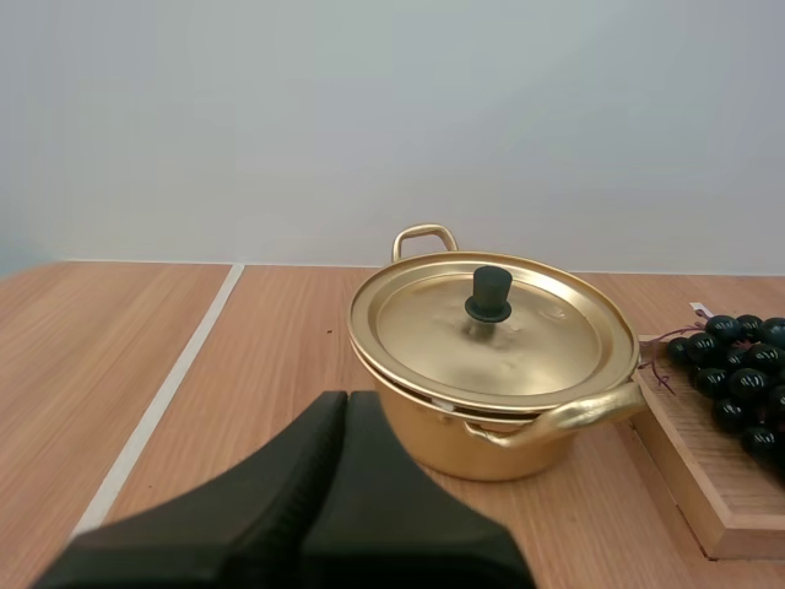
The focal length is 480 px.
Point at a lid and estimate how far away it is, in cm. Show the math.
Pixel: (434, 324)
Edge pixels: (350, 309), (637, 355)
Apparent size = sqrt((637 - 350)^2 + (355 - 309)^2) = 291 px
True size ≈ 16.5 cm
Depth = focal length * true size / apparent size = 480 * 16.5 / 291 = 27.2 cm
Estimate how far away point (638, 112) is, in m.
0.423
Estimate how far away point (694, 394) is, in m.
0.328
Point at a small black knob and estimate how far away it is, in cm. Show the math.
Pixel: (486, 306)
Edge pixels: (487, 322), (489, 267)
Apparent size = sqrt((489 - 487)^2 + (322 - 267)^2) = 55 px
True size ≈ 3.3 cm
Depth = focal length * true size / apparent size = 480 * 3.3 / 55 = 28.8 cm
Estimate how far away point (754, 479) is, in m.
0.269
